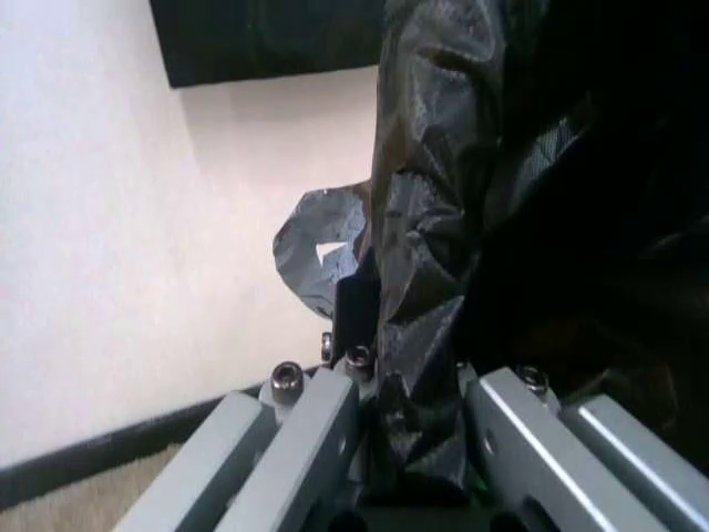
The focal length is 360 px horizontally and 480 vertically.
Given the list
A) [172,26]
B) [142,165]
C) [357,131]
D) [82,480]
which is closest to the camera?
[172,26]

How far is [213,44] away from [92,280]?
265mm

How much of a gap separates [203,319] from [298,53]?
299 millimetres

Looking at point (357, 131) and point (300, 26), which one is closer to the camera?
point (300, 26)

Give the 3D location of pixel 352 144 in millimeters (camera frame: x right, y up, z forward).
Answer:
(0, 121, 461)

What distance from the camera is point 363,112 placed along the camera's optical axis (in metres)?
0.448

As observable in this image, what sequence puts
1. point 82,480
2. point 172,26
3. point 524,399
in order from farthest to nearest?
point 82,480 > point 172,26 > point 524,399

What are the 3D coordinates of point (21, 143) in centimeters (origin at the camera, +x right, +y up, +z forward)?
(-32.9, 9.5, 35.2)

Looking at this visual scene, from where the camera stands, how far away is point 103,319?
45.2 centimetres

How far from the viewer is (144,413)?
530 millimetres

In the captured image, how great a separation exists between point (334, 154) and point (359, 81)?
0.241ft

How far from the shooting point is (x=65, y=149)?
0.366 m

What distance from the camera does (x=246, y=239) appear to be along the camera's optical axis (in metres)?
0.471

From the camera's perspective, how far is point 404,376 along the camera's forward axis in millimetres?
80

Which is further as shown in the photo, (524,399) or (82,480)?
(82,480)

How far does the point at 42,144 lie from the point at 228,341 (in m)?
0.277

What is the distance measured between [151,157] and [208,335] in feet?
0.663

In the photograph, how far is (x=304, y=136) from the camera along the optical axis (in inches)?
17.25

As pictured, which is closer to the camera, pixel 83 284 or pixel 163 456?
pixel 83 284

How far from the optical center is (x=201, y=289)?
0.479 m

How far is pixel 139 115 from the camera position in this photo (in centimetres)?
37.4

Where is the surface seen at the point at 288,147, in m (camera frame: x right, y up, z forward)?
(-0.079, 0.112, 0.438)

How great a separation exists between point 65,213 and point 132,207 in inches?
2.57
